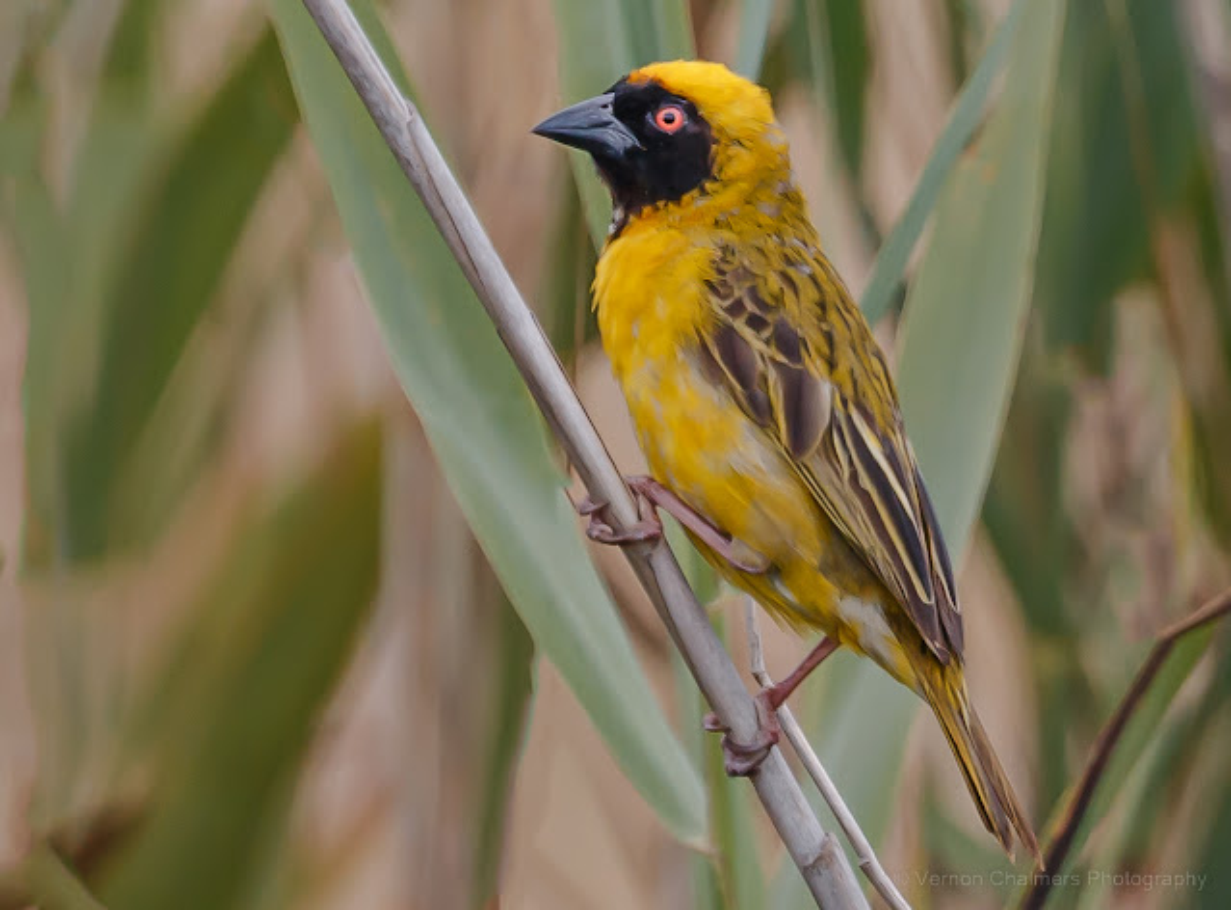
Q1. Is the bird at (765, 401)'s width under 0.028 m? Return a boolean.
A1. False

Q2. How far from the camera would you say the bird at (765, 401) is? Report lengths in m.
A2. 0.340 m

